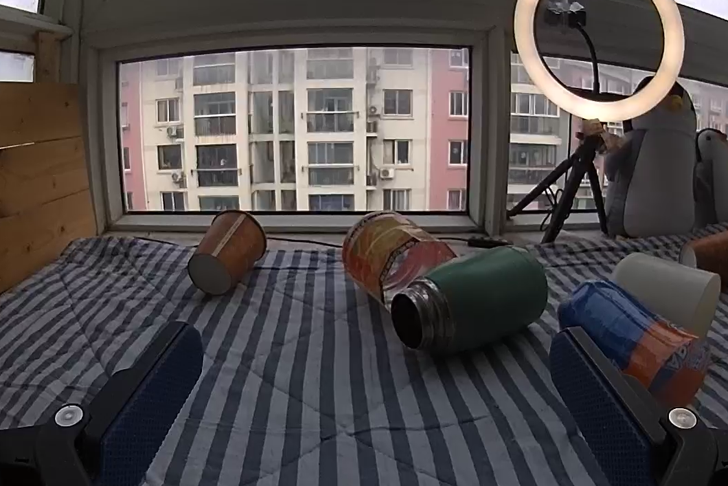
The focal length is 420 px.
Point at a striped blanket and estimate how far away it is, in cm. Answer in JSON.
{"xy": [331, 468], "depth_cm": 20.2}
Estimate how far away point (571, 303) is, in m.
0.299
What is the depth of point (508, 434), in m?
0.224
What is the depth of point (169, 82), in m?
0.672
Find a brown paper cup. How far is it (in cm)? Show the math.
Location: (235, 241)
Edges: (205, 234), (247, 272)
Size in the image = √((247 − 205)² + (272 − 234)²) = 57 px
Real size ≈ 6.1 cm
Distance from the camera = focal length × real size ÷ size in the image = 420 × 6.1 ÷ 57 = 44.9 cm
